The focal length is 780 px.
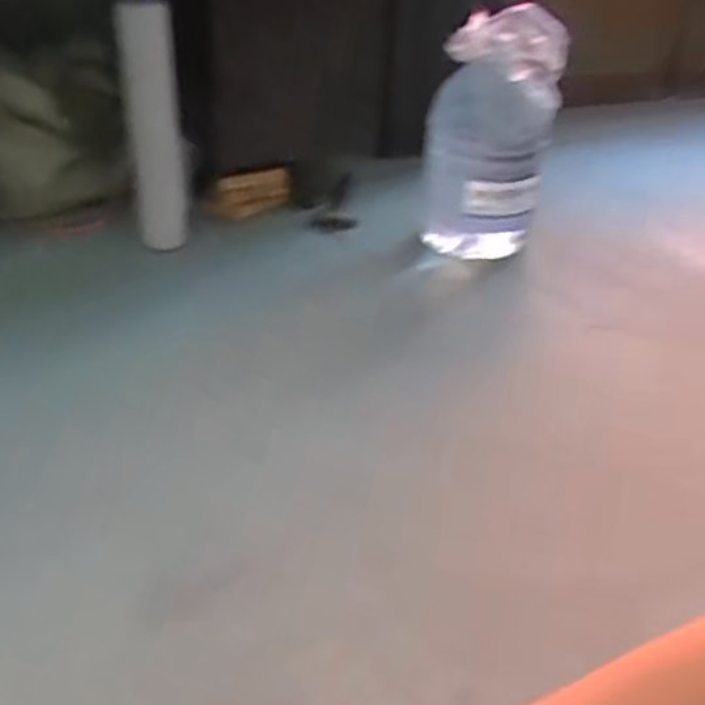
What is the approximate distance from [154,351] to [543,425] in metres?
0.861

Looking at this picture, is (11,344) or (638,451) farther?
(11,344)

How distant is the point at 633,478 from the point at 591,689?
47.19 inches

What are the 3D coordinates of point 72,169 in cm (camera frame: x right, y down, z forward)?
(-61.4, -40.2, 171.8)

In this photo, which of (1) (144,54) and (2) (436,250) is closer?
(1) (144,54)

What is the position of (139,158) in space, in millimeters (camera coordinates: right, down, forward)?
(-446, -405, 1638)

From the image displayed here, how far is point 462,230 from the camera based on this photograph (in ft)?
5.936

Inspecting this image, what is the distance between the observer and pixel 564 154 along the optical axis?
173.4 cm

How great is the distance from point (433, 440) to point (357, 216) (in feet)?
2.103

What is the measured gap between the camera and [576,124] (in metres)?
1.736

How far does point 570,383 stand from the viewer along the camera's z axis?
154.9cm

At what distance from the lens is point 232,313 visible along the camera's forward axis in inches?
70.36

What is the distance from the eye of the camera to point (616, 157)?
6.297ft

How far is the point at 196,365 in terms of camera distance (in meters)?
1.751

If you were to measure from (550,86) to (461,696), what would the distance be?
4.204 ft

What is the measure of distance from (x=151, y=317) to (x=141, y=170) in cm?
32.4

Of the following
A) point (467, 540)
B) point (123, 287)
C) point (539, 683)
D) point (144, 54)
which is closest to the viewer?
point (539, 683)

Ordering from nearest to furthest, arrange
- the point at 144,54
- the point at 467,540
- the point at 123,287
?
the point at 144,54
the point at 467,540
the point at 123,287

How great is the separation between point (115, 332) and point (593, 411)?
104.9 centimetres

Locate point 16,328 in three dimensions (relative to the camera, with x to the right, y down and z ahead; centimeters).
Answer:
(-73.9, -5.2, 172.3)

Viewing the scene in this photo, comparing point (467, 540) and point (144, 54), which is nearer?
point (144, 54)

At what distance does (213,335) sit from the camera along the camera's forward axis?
1.771 meters

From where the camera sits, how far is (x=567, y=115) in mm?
1660
